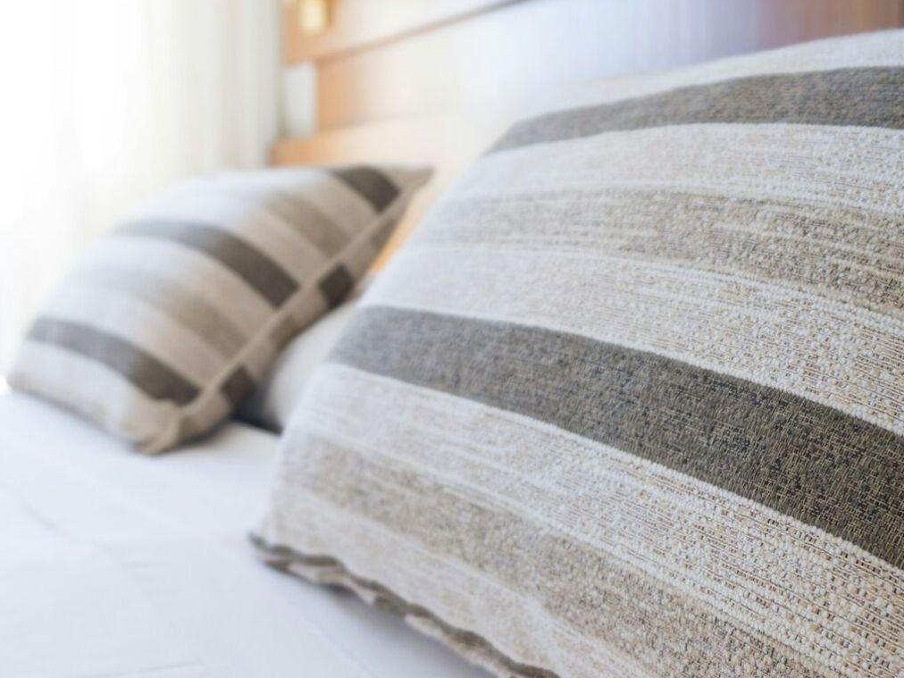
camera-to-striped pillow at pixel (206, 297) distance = 1.41 meters
